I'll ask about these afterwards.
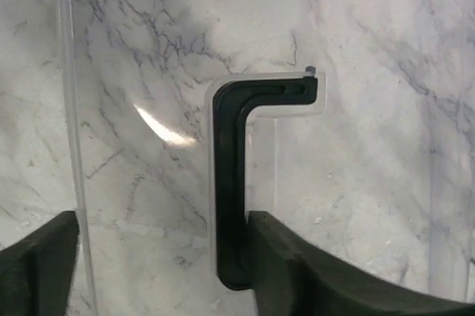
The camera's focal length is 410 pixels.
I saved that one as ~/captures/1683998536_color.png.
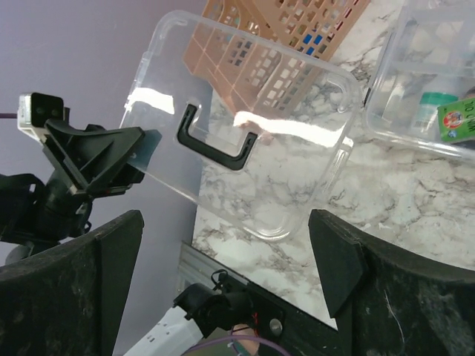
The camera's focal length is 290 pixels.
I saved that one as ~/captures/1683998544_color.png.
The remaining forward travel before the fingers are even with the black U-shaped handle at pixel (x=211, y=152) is 118 mm.
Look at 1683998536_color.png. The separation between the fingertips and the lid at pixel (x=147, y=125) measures 73 mm.
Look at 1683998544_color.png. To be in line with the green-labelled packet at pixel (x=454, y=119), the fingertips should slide 195 mm right.
